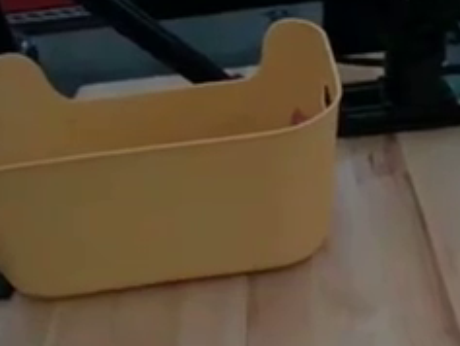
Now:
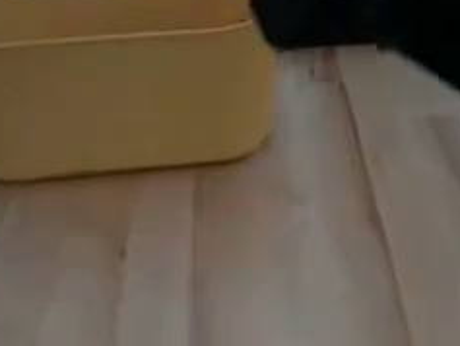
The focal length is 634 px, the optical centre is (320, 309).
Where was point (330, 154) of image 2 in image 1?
[398, 254]
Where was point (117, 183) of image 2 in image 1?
[165, 295]
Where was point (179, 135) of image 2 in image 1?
[231, 242]
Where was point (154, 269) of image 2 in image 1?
out of view
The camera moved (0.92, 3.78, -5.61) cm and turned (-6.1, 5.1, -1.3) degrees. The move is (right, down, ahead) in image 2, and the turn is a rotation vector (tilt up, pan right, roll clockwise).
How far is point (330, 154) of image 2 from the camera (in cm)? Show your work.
Match in image 1: (398, 254)
Lens distortion: small
Corrected for the turn = (398, 254) rotated by (6.1, -5.1, 1.3) degrees = (344, 187)
Shift in y = 187 - 154 = 33 px
Pixels from centre = 187 - 309 = -122 px
Depth = (focal length * move down - pixels from centre * move ahead) / shift = (634 * 3.78 - (-122) * (-5.61)) / 33 = (2396.52 - 684.42) / 33 = 1712.1 / 33 = 51.9 cm
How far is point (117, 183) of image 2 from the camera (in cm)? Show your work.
Match in image 1: (165, 295)
Lens distortion: small
Corrected for the turn = (165, 295) rotated by (6.1, -5.1, 1.3) degrees = (103, 221)
Shift in y = 221 - 183 = 38 px
Pixels from centre = 221 - 309 = -88 px
Depth = (focal length * move down - pixels from centre * move ahead) / shift = (634 * 3.78 - (-88) * (-5.61)) / 38 = (2396.52 - 493.68) / 38 = 1902.84 / 38 = 50.1 cm
